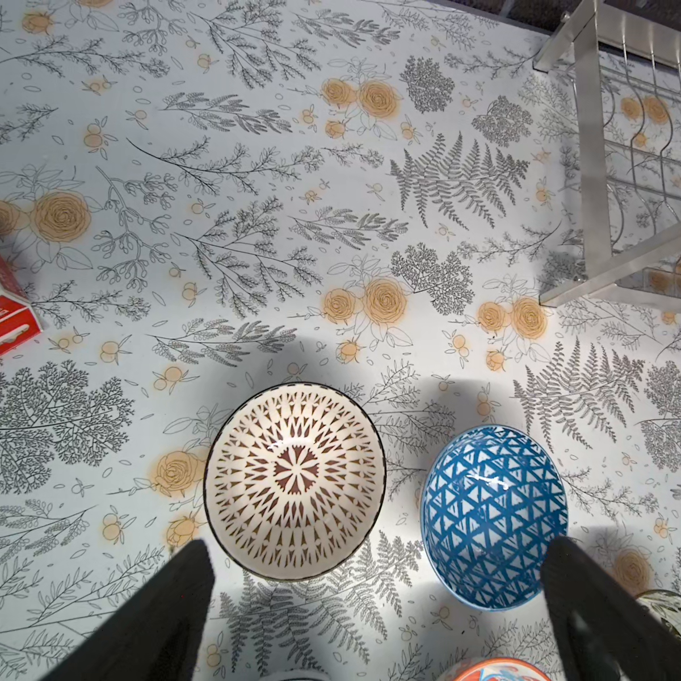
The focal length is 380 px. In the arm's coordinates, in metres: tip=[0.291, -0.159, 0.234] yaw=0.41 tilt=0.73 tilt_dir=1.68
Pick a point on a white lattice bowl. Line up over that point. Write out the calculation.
White lattice bowl: at (296, 482)
Where the gripper would land: (302, 472)
Offset right in the image ≈ -0.005 m
Offset up in the image ≈ -0.007 m
Image right, in the arm's axes = (cos(yaw), sin(yaw)) = (cos(0.41), sin(0.41)) = (0.917, 0.399)
Image up, in the arm's axes = (-sin(yaw), cos(yaw)) = (-0.399, 0.917)
Move = offset right × image right + offset up × image up = -0.005 × (0.917, 0.399) + (-0.007) × (-0.399, 0.917) = (-0.002, -0.008) m
Goal = tip + move = (0.291, -0.159) + (-0.002, -0.008) = (0.289, -0.167) m
Length of the move = √((-0.002)² + (-0.008)²) = 0.008 m
Already lined up (within 0.02 m)? 0.008 < 0.02, so yes
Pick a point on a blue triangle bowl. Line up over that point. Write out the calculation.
Blue triangle bowl: at (493, 516)
Where the gripper would land: (302, 472)
Offset right in the image ≈ 0.157 m
Offset up in the image ≈ -0.037 m
Image right, in the arm's axes = (cos(yaw), sin(yaw)) = (cos(0.41), sin(0.41)) = (0.917, 0.399)
Image up, in the arm's axes = (-sin(yaw), cos(yaw)) = (-0.399, 0.917)
Move = offset right × image right + offset up × image up = 0.157 × (0.917, 0.399) + (-0.037) × (-0.399, 0.917) = (0.159, 0.029) m
Goal = tip + move = (0.291, -0.159) + (0.159, 0.029) = (0.450, -0.130) m
Length of the move = √(0.159² + 0.029²) = 0.162 m
Already lined up (within 0.02 m)? 0.162 ≥ 0.02, so no
